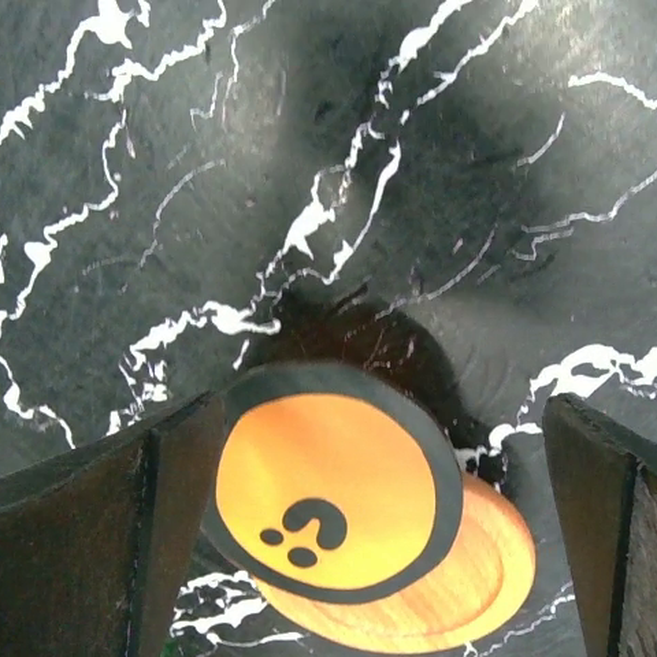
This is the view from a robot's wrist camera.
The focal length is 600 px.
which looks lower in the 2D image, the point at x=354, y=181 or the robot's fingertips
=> The robot's fingertips.
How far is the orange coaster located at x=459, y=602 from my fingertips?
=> About 9.3 centimetres.
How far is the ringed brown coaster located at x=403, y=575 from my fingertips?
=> About 5.8 centimetres.
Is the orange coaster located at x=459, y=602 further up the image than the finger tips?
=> No.
